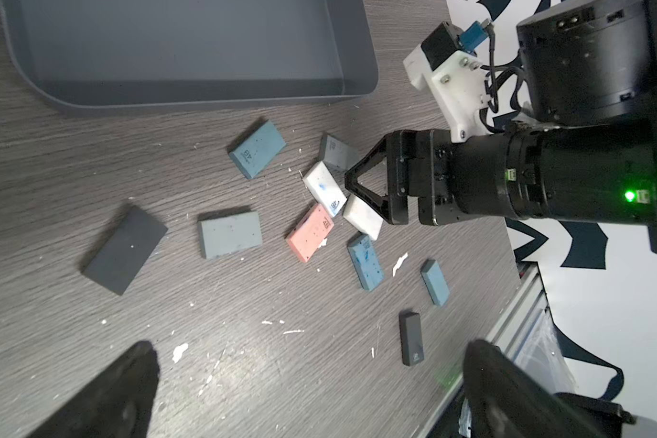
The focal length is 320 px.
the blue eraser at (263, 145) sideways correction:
left 1.3 inches
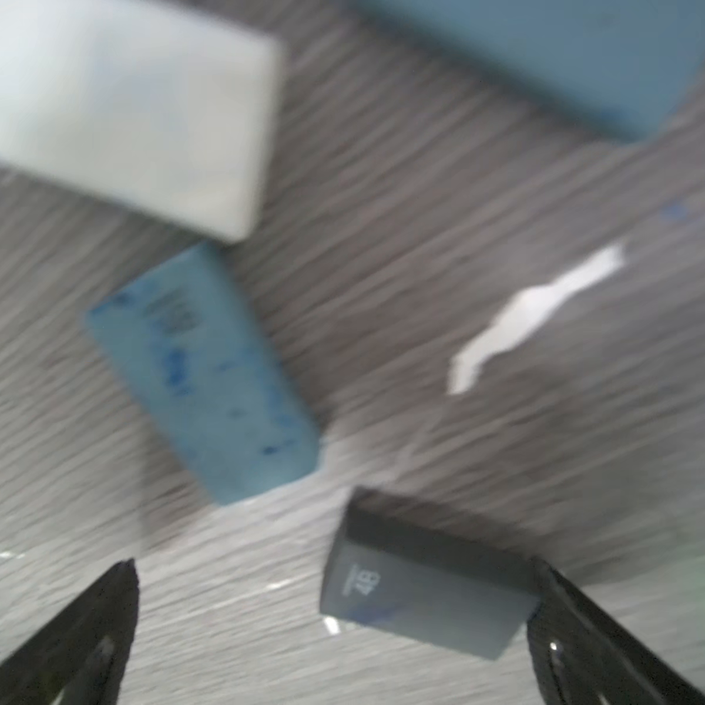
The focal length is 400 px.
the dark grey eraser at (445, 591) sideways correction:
right 0.9 inches
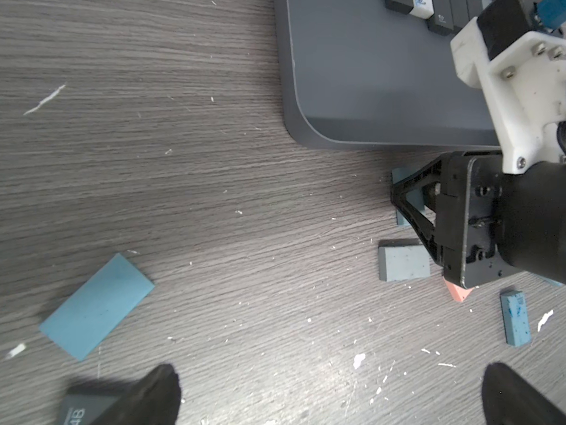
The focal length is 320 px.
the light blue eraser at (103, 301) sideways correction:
left 4.4 inches
